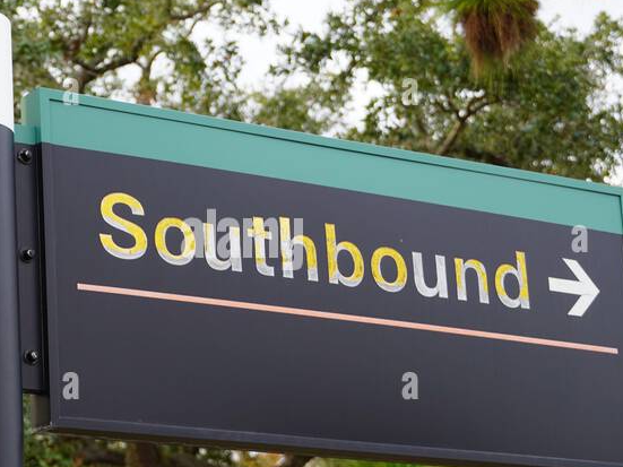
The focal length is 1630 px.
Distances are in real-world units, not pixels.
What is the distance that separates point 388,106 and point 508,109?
2.99ft

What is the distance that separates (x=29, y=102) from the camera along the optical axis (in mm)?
2018

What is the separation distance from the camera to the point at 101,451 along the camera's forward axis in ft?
42.8

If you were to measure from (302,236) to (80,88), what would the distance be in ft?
34.1

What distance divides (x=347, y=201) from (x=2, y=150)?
0.58m

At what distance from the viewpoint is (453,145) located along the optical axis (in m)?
12.5

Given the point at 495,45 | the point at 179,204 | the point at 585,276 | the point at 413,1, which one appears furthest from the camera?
the point at 413,1

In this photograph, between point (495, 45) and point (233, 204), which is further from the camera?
point (495, 45)

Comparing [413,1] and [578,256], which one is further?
[413,1]

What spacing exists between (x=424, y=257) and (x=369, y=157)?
166 millimetres

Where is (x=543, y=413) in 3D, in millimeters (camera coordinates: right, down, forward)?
(332, 258, 2340)

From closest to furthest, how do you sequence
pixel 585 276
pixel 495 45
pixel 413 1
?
1. pixel 585 276
2. pixel 495 45
3. pixel 413 1

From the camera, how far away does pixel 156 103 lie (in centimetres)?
1302

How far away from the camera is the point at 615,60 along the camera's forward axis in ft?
43.1

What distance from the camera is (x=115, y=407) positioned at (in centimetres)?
193

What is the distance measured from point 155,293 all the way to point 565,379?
697 mm

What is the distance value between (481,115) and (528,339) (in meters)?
10.2

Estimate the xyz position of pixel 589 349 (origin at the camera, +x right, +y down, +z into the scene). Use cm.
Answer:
(42, 18, 246)

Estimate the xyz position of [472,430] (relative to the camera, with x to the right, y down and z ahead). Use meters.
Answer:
(0.22, 0.27, 2.26)

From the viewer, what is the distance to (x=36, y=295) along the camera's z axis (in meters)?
1.90

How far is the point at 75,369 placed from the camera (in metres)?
1.90

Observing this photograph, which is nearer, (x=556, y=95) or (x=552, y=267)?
(x=552, y=267)

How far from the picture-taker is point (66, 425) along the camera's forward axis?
187cm
